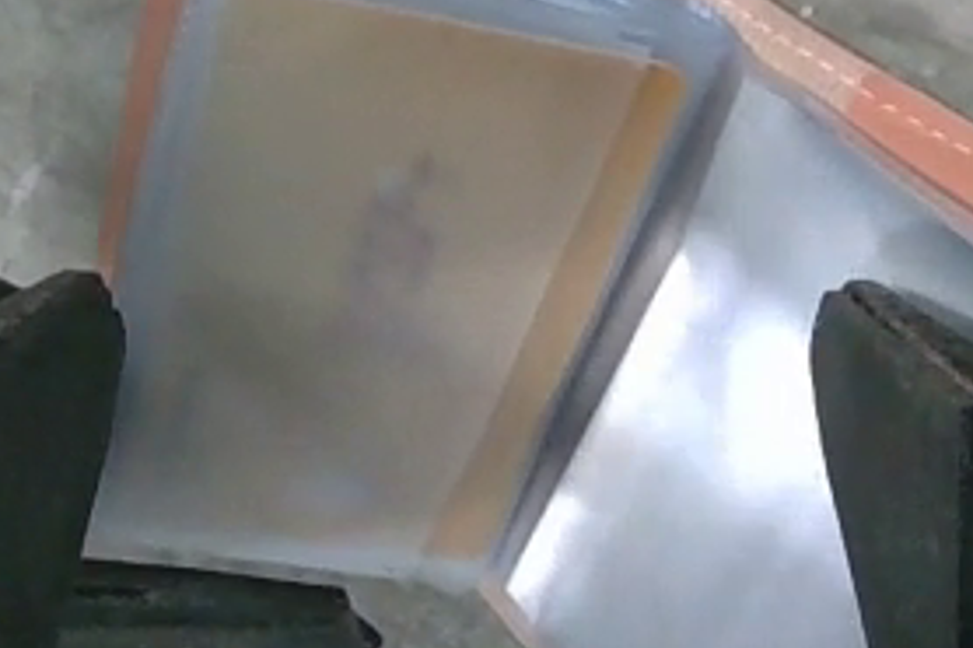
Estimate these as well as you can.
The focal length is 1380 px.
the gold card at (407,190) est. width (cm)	5.4
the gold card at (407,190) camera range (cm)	16.3
